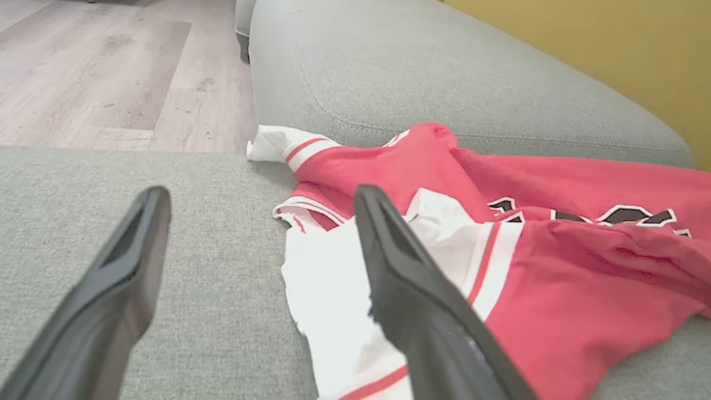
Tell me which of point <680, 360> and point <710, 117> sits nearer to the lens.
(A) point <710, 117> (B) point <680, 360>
B
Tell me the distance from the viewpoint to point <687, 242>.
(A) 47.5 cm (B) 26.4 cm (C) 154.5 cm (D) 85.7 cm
B
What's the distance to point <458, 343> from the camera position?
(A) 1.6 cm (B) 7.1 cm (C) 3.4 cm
B
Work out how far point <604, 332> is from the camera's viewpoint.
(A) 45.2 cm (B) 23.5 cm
B
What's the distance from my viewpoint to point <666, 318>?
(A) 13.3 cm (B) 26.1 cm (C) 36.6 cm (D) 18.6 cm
B
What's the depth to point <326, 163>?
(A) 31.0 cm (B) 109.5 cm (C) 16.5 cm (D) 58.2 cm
A
